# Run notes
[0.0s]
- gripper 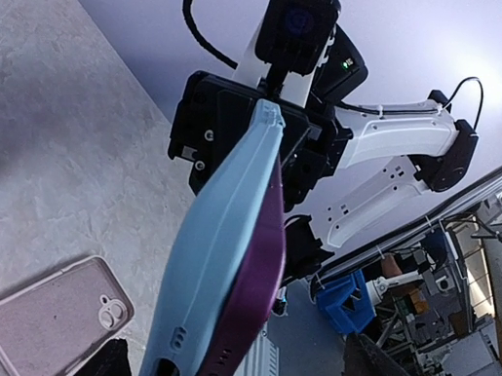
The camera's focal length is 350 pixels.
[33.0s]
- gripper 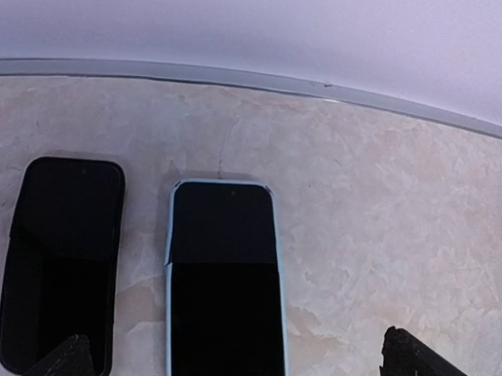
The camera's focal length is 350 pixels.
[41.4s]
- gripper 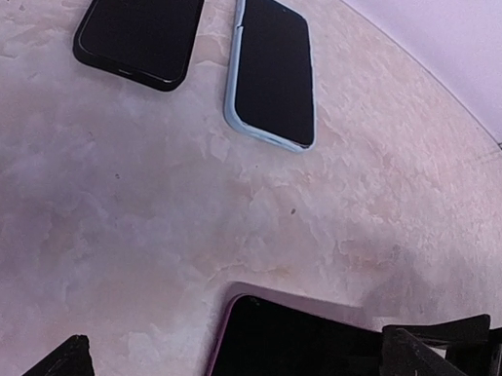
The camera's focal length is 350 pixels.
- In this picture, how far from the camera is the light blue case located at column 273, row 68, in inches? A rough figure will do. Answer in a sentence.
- The distance from the camera to the light blue case located at column 273, row 68 is 10 in.
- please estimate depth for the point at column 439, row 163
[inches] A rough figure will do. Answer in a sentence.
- The point at column 439, row 163 is at a depth of 16 in.
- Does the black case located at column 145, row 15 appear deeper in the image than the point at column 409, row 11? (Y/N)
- N
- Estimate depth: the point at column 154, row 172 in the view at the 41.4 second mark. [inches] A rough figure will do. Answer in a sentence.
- By my estimate, the point at column 154, row 172 in the view at the 41.4 second mark is 8 in from the camera.
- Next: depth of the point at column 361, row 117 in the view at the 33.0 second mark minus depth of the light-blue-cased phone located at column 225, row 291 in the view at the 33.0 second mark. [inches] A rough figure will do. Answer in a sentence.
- The difference in camera distance, the point at column 361, row 117 in the view at the 33.0 second mark minus the light-blue-cased phone located at column 225, row 291 in the view at the 33.0 second mark, is 5 in.
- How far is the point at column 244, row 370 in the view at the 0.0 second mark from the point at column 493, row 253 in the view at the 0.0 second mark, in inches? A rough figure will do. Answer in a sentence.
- The segment joining the point at column 244, row 370 in the view at the 0.0 second mark and the point at column 493, row 253 in the view at the 0.0 second mark has a length of 210 in.
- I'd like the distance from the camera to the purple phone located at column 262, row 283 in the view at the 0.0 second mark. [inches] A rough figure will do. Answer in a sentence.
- The camera's distance to the purple phone located at column 262, row 283 in the view at the 0.0 second mark comes out to 2 in.
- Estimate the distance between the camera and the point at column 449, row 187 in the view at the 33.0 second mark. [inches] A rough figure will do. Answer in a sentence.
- The camera sees the point at column 449, row 187 in the view at the 33.0 second mark at a depth of 13 in.
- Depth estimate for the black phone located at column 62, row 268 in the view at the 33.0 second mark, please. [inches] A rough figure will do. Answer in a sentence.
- Relative to the camera, the black phone located at column 62, row 268 in the view at the 33.0 second mark sits at a depth of 7 in.
